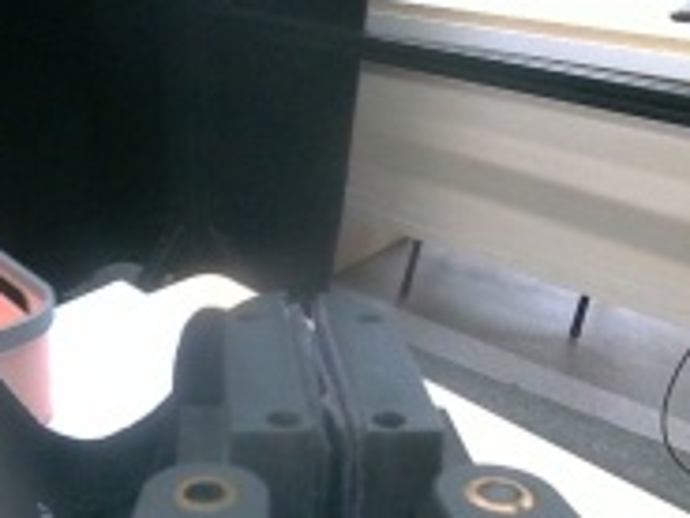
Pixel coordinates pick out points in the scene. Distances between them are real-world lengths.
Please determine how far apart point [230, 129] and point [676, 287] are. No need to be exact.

About 3 ft

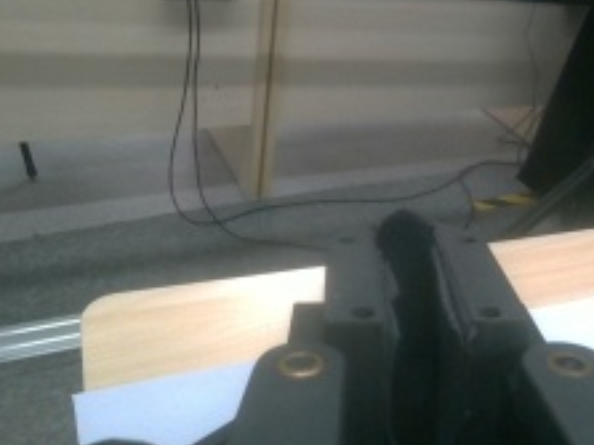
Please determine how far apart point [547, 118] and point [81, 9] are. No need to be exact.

About 4 ft

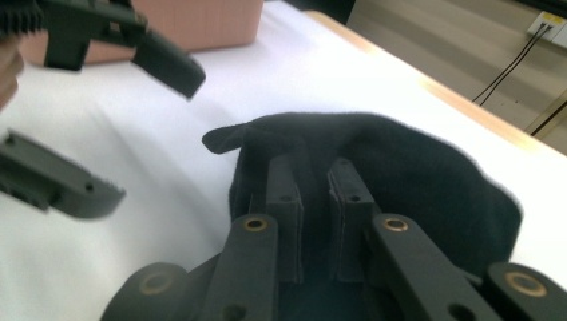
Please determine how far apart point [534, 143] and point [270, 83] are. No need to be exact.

About 1 ft

